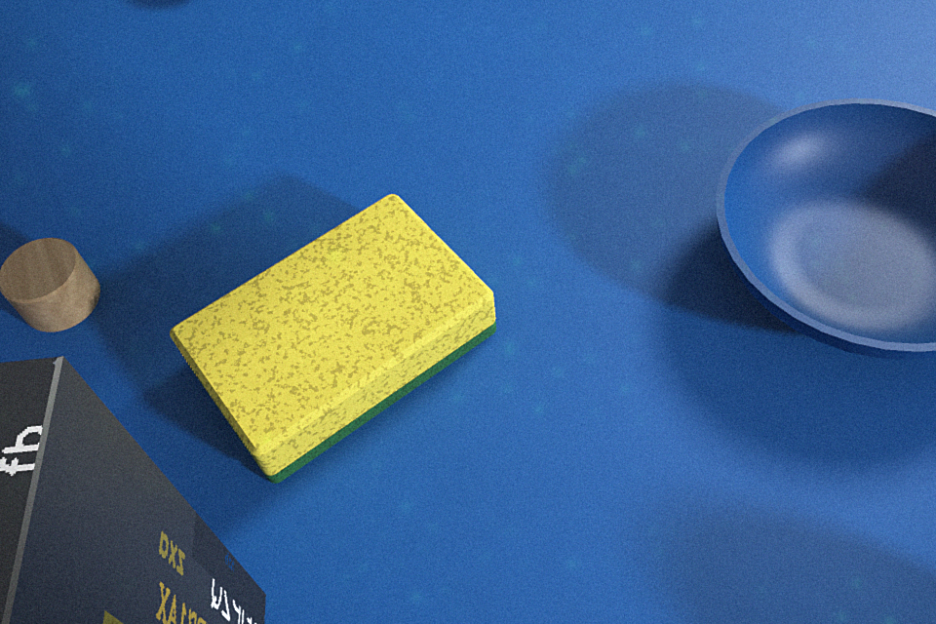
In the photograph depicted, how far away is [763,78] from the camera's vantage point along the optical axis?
16.65 inches

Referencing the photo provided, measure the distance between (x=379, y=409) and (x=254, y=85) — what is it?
0.635 feet

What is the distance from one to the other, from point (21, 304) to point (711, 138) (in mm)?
291

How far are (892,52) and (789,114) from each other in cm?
9.9

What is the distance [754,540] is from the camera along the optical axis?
305 mm

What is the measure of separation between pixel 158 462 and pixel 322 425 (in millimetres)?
66

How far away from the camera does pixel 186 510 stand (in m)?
0.240

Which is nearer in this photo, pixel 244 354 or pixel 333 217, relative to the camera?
pixel 244 354

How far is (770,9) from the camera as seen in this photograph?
44.9cm

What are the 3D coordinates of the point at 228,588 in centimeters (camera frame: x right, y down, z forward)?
(-6.9, 8.0, 26.8)

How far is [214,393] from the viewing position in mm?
323

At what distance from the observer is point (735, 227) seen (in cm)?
35.7

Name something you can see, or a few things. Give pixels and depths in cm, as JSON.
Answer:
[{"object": "bowl", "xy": [838, 223], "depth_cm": 36.9}]

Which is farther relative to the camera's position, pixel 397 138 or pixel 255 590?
pixel 397 138

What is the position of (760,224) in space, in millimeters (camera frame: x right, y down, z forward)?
(116, -35, 367)

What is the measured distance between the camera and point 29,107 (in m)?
0.450

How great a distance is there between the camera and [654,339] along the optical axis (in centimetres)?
35.1

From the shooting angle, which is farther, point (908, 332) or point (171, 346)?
point (171, 346)
